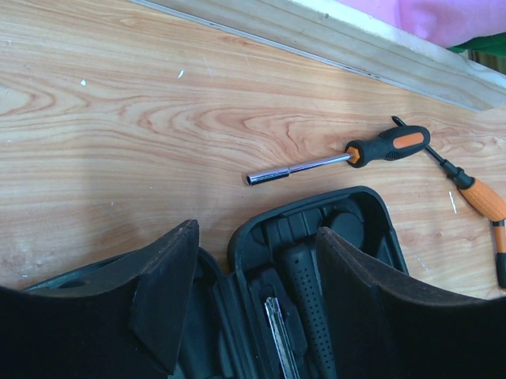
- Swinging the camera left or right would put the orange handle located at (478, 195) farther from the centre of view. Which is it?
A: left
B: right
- A: left
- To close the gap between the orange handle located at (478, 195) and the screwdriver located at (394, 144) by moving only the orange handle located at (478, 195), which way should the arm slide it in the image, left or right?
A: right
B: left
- B: left
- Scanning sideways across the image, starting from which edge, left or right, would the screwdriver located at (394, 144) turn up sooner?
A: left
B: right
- B: right
